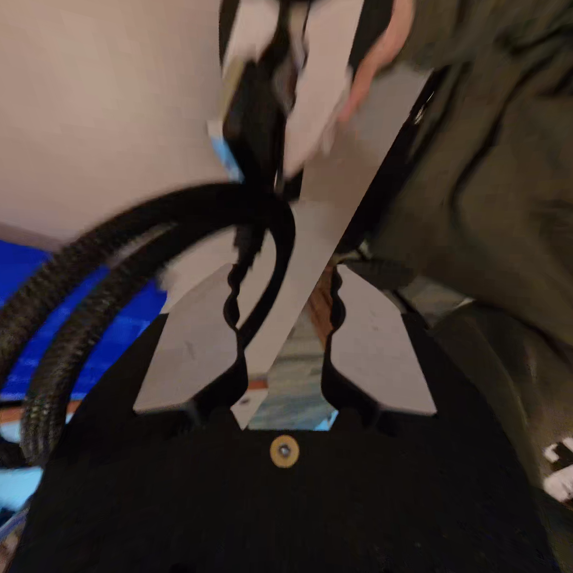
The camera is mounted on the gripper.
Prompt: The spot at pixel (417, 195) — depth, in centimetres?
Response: 36.4 centimetres or so.

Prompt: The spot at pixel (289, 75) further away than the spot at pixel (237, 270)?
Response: Yes

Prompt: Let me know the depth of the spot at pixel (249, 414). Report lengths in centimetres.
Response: The spot at pixel (249, 414) sits about 83.3 centimetres away.

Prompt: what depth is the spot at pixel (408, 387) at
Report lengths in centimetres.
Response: Around 6.6 centimetres.

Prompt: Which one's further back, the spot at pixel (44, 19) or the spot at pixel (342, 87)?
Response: The spot at pixel (44, 19) lies farther out.

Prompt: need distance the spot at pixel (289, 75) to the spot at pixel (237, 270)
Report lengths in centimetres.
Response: Roughly 14.7 centimetres in a straight line.

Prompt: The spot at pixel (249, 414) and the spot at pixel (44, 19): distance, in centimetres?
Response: About 92.0 centimetres.

